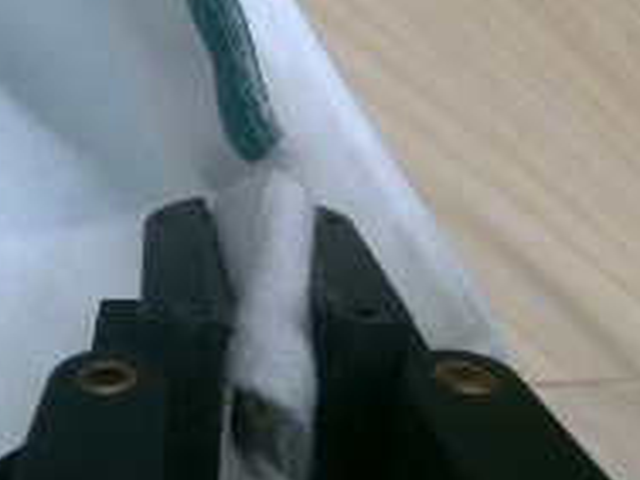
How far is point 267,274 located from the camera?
86 millimetres

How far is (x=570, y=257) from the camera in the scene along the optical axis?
8.08 inches

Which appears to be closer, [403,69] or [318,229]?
[318,229]

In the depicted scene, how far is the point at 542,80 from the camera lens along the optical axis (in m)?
0.215

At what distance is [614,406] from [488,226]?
0.174 feet

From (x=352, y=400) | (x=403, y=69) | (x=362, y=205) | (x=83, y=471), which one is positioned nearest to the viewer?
(x=83, y=471)

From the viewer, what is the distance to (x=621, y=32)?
230 millimetres

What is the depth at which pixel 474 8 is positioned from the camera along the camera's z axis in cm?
21.3

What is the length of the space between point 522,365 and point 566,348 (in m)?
0.013

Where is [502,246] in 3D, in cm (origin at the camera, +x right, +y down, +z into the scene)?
(4.4, 0.1, 19.9)

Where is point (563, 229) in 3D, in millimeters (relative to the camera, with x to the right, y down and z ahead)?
(61, -3, 207)

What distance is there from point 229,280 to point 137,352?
0.058ft

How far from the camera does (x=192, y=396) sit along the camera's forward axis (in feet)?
0.252

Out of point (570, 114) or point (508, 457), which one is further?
point (570, 114)

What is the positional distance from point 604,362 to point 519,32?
0.090m

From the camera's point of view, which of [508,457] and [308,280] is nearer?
[508,457]

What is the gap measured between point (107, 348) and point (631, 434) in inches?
6.41

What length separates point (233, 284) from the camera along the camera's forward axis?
0.087m

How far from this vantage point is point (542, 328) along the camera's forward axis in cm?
19.8

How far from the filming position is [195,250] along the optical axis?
0.292 feet

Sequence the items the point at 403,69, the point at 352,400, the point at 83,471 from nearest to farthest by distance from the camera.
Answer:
the point at 83,471, the point at 352,400, the point at 403,69

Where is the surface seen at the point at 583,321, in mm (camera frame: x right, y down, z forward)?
(64, 20, 202)
